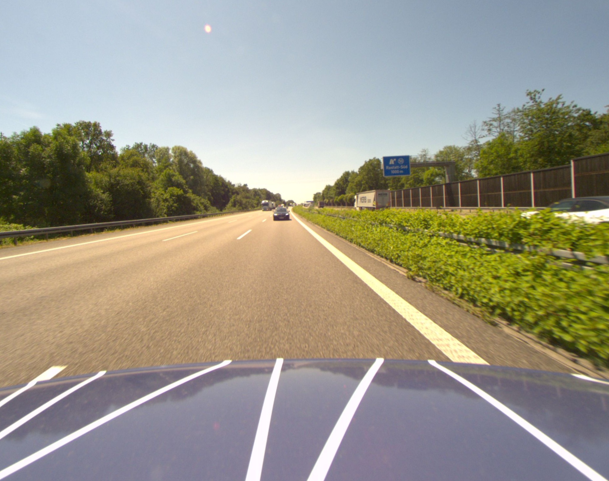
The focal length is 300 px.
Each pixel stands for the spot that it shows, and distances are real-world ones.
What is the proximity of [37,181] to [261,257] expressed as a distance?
2159cm

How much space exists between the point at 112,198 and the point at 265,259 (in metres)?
24.9

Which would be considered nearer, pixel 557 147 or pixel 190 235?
pixel 190 235

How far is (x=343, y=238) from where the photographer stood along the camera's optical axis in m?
13.6

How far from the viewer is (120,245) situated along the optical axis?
1356cm

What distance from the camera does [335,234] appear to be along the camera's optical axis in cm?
1602

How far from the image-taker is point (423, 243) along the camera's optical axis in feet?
28.1

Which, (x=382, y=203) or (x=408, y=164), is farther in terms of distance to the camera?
(x=382, y=203)

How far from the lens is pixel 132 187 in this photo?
2921 centimetres

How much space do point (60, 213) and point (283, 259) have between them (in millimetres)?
20646

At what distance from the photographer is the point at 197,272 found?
7.66m

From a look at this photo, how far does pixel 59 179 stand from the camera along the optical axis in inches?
792

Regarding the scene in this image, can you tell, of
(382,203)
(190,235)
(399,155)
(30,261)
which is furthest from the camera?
(382,203)

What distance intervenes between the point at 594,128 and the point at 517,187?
18929mm

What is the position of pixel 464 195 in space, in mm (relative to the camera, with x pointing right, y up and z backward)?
(21410, 6234, -41582)

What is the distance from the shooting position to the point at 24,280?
6939mm

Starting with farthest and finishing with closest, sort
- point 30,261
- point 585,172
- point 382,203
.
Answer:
point 382,203 → point 585,172 → point 30,261

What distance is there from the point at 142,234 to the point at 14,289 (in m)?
14.5

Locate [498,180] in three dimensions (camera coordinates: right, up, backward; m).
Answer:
(21.81, 6.95, -35.03)

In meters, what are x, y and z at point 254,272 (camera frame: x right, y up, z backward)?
(-1.32, -0.81, -7.58)

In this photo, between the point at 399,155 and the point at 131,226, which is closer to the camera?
the point at 131,226

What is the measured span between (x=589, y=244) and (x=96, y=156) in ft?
204

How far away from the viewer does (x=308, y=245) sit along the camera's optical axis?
12306 mm
